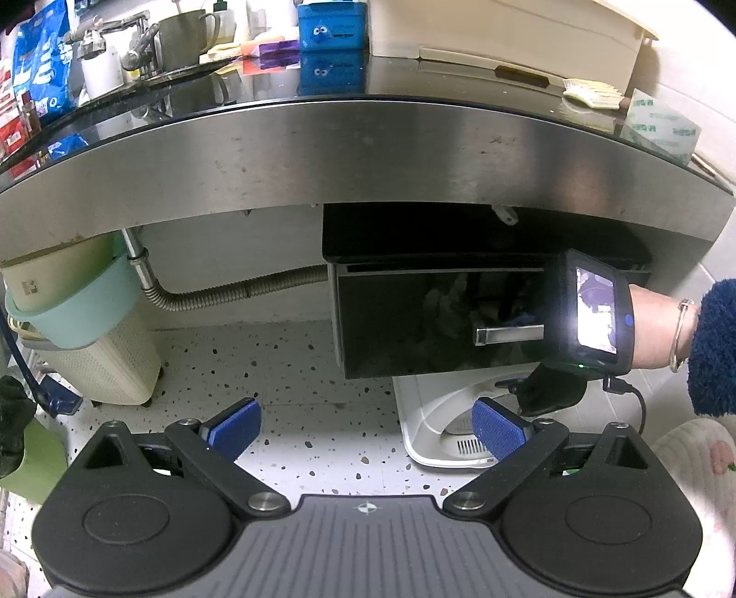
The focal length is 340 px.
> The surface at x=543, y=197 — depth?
21.8 cm
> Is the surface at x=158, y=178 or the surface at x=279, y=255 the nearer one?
the surface at x=158, y=178
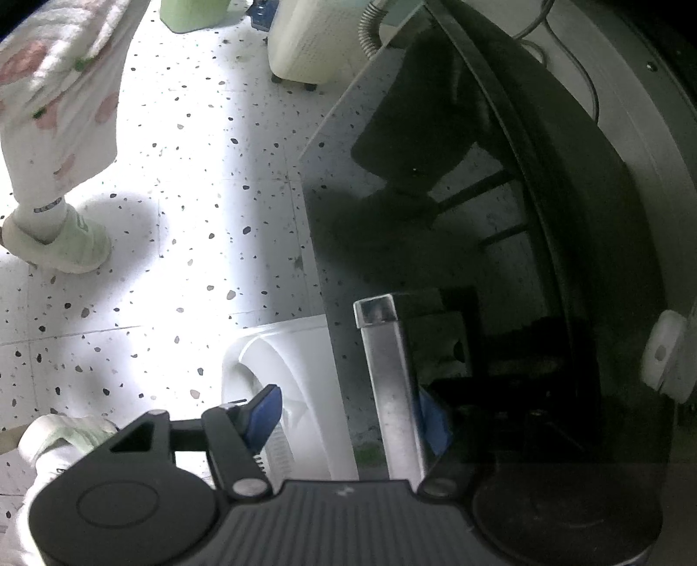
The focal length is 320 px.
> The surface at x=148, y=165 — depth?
55.8 cm
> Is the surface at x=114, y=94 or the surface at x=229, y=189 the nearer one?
the surface at x=114, y=94
